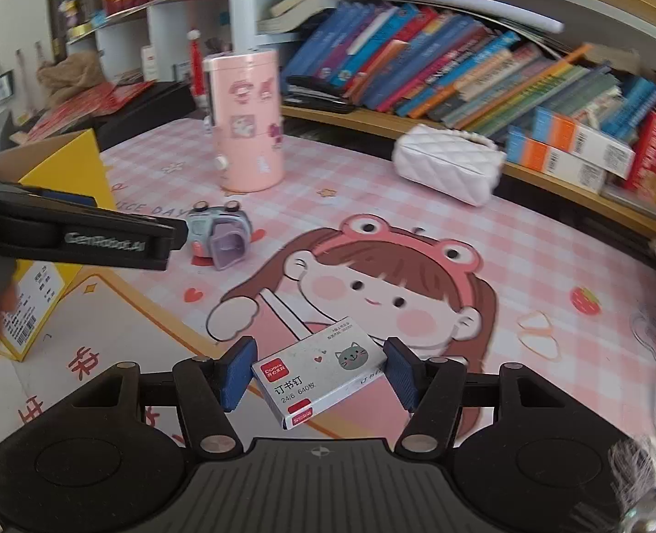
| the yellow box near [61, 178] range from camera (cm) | 24 |
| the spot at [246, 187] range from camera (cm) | 39 |
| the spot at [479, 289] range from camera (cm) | 27 |
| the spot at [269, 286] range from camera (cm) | 28 |
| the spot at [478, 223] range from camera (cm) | 35 |
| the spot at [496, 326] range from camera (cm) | 24 |
